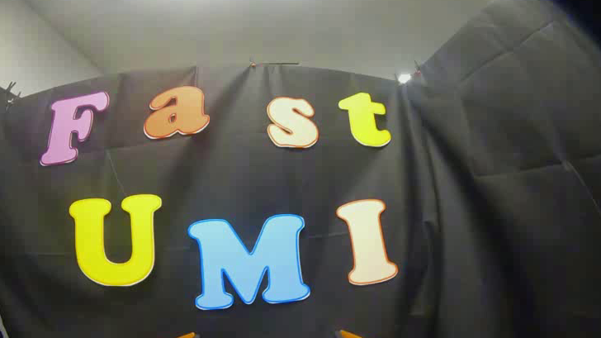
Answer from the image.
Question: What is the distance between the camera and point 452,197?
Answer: 63.5 centimeters

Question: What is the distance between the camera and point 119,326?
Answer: 54.1 centimeters

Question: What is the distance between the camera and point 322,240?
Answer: 74.5 centimeters

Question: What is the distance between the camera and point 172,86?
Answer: 85.6 centimeters

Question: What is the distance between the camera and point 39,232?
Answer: 56.9 centimeters

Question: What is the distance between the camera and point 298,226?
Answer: 74.8 centimeters

